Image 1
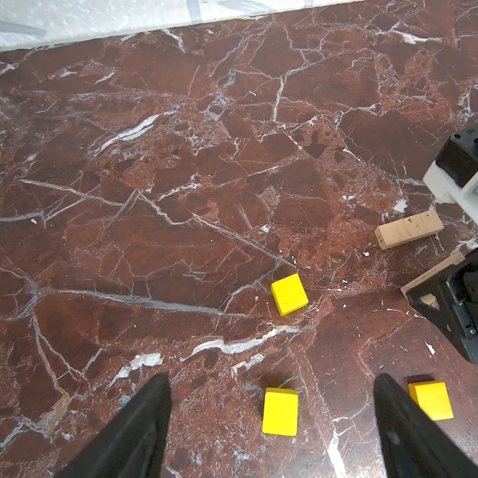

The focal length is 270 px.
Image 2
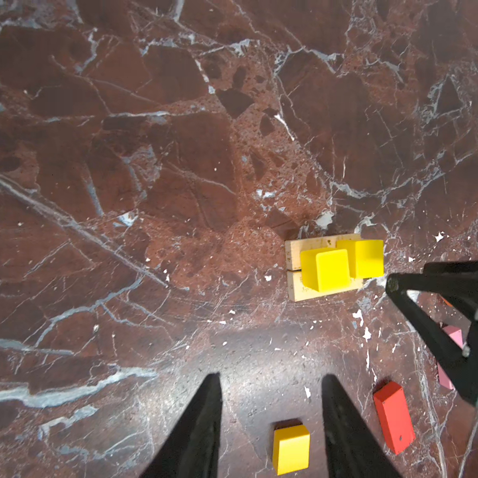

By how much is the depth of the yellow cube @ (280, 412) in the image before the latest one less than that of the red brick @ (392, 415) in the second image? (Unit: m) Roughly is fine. 0.04
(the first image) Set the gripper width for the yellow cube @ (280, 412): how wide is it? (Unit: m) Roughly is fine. 0.03
